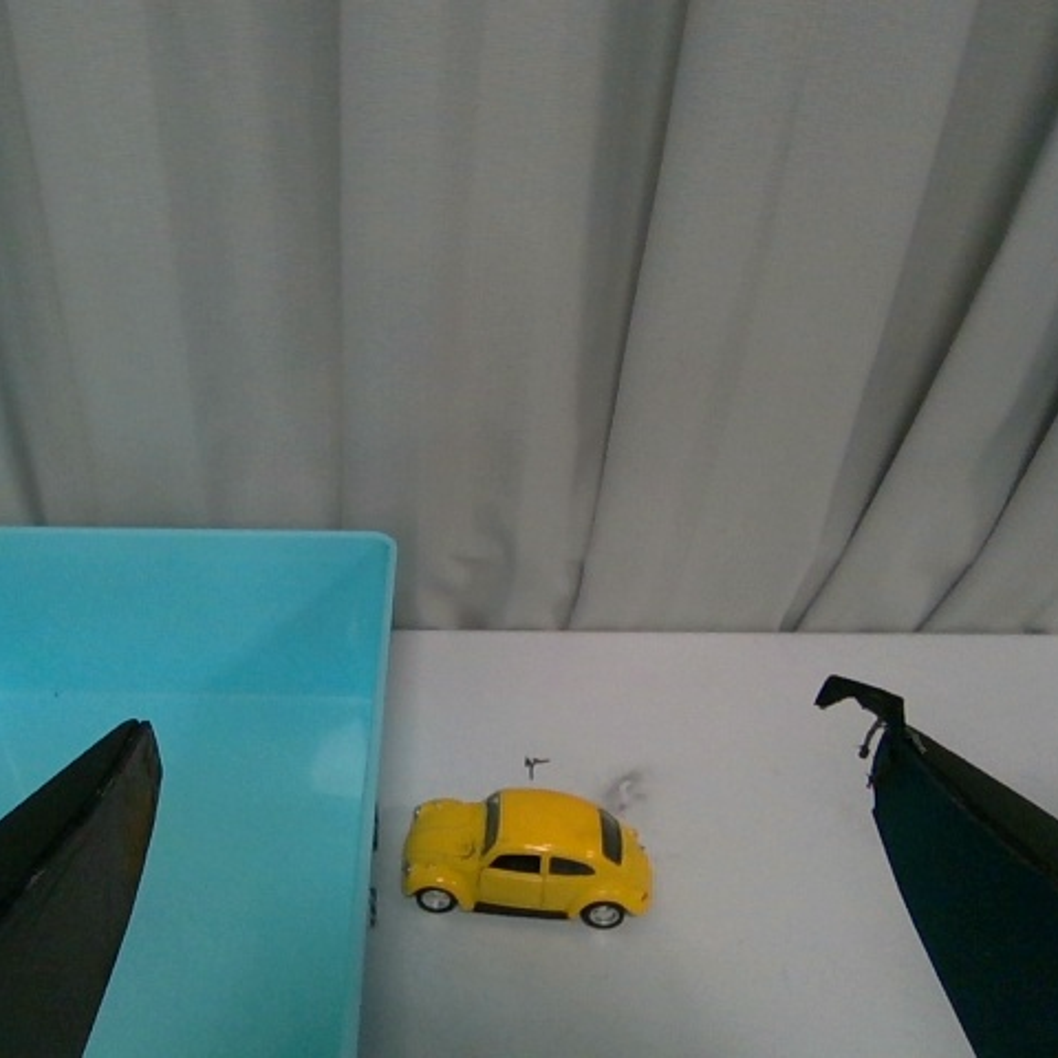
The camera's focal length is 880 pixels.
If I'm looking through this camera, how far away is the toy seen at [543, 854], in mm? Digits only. 355
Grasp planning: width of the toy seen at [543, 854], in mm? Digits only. 51
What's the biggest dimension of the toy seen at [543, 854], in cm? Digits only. 10.3
